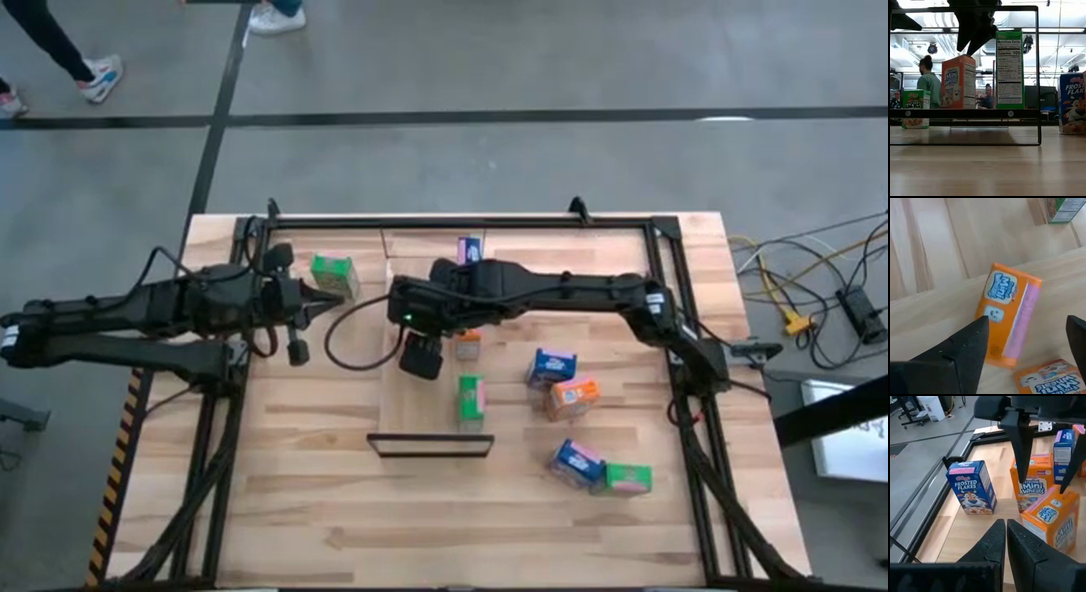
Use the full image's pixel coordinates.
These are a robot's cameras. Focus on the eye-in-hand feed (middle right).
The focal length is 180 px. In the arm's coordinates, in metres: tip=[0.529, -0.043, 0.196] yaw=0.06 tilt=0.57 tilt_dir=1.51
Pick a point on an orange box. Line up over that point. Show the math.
Orange box: pixel (1007, 313)
Where the gripper would land: (1027, 327)
Offset right in the image: about -0.014 m
Offset up in the image: about 0.010 m
Image right, in the arm's axes = (cos(yaw), sin(yaw)) = (cos(0.06), sin(0.06)) = (0.998, 0.060)
Image up, in the arm's axes = (-sin(yaw), cos(yaw)) = (-0.060, 0.998)
Move = offset right * image right + offset up * image up = -0.014 * (0.998, 0.060) + 0.010 * (-0.060, 0.998) = (-0.015, 0.009) m
New position = tip + move = (0.529, -0.043) + (-0.015, 0.009) = (0.514, -0.034) m
Length of the move = sqrt((-0.015)^2 + 0.009^2) = 0.017 m
Lined up before moving (within 0.02 m)? 0.017 < 0.02, so yes
